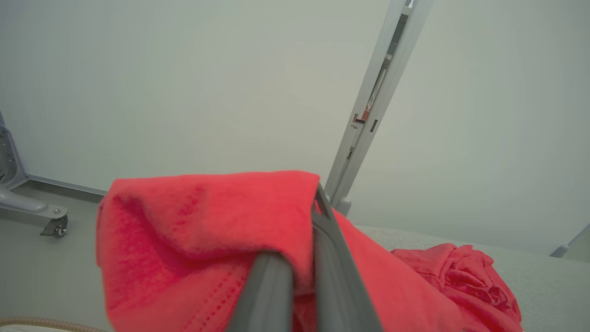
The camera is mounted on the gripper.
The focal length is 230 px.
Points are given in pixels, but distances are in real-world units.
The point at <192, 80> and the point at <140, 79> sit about 129 millimeters from each other.
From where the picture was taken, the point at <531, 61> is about 522 millimeters away.
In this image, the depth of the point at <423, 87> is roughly 557 millimeters.
